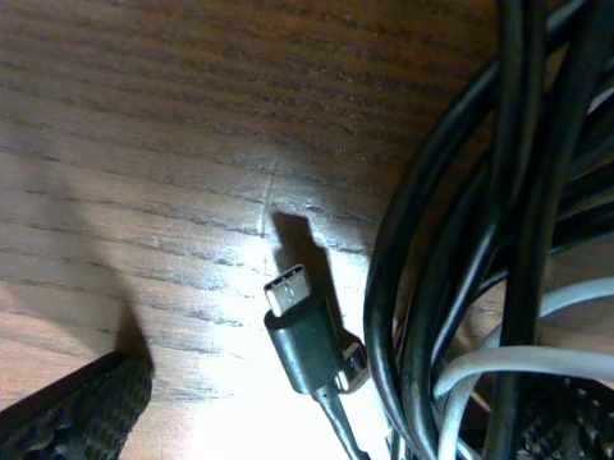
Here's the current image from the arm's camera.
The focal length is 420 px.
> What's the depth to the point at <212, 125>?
2.7 in
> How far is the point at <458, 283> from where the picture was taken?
2.5 in
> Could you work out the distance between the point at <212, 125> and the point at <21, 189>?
1.5 in
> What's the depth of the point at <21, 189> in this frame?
2.9 in
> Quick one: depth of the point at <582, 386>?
3.0 in
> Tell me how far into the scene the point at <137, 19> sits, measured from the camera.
2.4 in
